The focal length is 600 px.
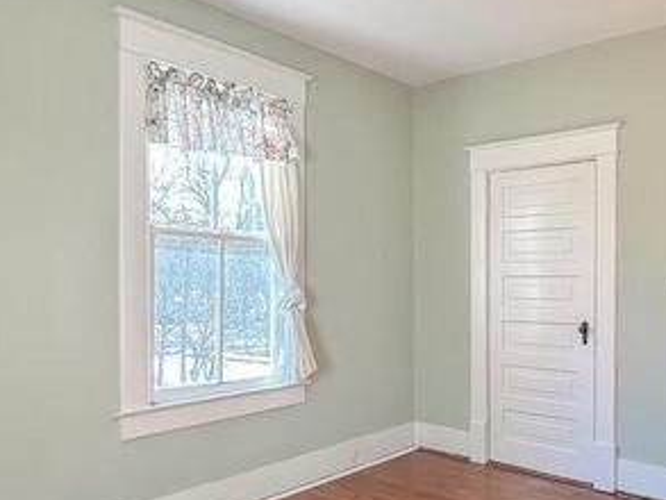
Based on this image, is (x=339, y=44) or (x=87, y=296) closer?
(x=87, y=296)

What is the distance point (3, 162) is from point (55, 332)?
736mm

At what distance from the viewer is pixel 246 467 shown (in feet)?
11.3

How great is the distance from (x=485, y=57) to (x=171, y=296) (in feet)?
8.14

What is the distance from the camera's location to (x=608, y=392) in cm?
340

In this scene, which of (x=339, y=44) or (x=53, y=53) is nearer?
(x=53, y=53)

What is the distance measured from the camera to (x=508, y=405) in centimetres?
395

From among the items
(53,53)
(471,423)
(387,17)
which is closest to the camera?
(53,53)

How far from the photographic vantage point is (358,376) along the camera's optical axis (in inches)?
161

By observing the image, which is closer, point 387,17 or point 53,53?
point 53,53

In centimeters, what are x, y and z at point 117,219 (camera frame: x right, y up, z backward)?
(-98, 13, -304)

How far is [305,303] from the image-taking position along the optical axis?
377 centimetres

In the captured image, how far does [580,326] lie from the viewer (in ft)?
11.7

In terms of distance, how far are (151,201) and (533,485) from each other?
2756 mm

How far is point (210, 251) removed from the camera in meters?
3.40

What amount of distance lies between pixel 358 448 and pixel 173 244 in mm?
1860

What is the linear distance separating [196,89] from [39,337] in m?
1.42

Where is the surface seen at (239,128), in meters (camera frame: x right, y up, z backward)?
(-0.47, 0.65, -3.47)

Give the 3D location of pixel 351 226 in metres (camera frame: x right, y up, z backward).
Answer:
(0.16, 0.15, -4.11)

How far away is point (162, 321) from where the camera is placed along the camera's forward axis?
3.20m

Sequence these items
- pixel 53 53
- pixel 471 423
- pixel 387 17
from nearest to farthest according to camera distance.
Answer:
pixel 53 53, pixel 387 17, pixel 471 423

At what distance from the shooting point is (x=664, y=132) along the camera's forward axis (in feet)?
10.7

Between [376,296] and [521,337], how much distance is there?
1.06 m
